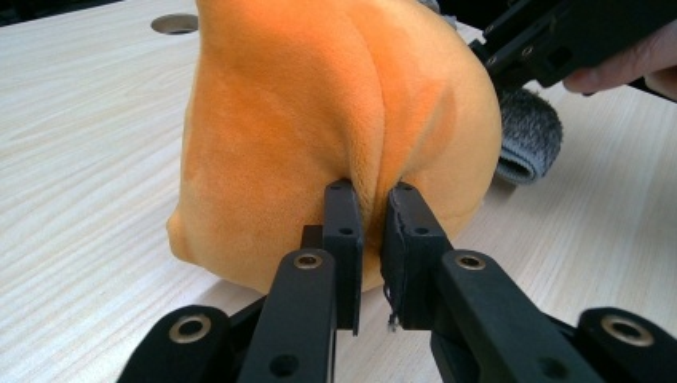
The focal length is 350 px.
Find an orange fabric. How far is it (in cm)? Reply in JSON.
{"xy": [372, 181], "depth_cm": 9.3}
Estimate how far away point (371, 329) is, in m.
0.16
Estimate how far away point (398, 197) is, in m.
0.09
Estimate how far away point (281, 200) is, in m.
0.10
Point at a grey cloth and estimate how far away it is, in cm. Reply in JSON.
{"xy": [527, 139], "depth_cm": 17.9}
